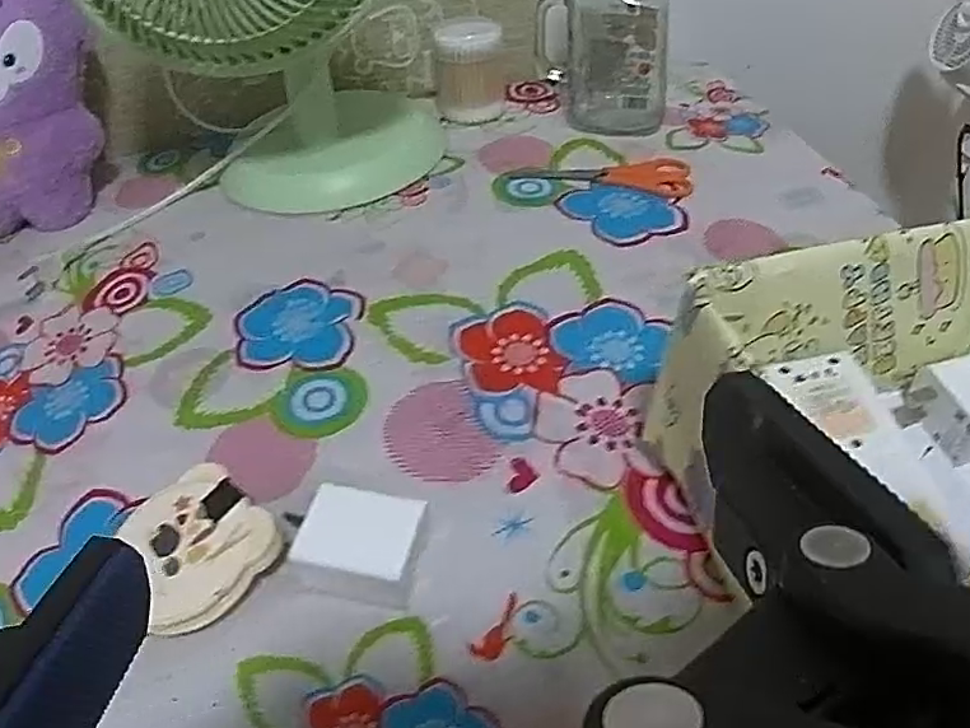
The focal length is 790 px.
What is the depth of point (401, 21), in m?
0.630
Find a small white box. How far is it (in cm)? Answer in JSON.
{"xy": [357, 537], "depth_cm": 28.6}
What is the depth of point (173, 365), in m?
0.407
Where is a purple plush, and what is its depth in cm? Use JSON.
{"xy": [24, 135], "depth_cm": 50.0}
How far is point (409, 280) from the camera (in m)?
0.451
